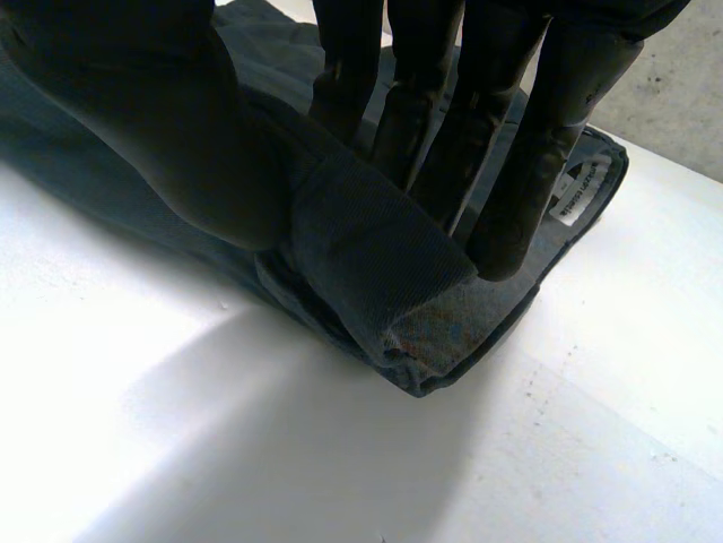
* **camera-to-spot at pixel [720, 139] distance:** 53.9 cm
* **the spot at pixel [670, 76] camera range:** 54.4 cm
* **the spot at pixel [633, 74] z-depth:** 56.3 cm
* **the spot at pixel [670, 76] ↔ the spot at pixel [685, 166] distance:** 11.5 cm
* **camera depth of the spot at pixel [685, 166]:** 56.8 cm
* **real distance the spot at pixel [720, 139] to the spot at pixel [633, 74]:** 13.1 cm
